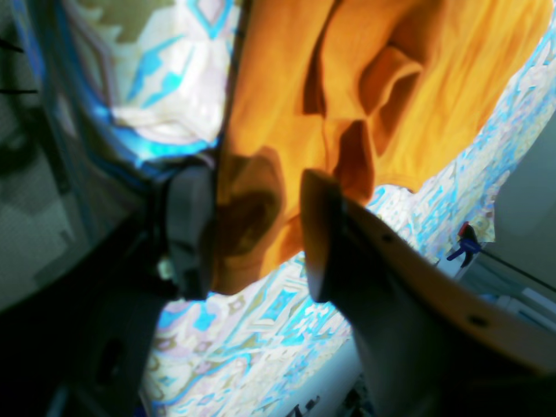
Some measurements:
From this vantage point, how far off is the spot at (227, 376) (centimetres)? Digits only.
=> 23.7
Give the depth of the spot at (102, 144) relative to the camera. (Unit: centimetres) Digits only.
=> 9.0
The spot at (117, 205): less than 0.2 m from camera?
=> Yep
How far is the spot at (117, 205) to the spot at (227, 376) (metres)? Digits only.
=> 0.188
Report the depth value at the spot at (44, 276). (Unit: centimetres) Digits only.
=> 87.8
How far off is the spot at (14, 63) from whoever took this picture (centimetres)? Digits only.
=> 59.8
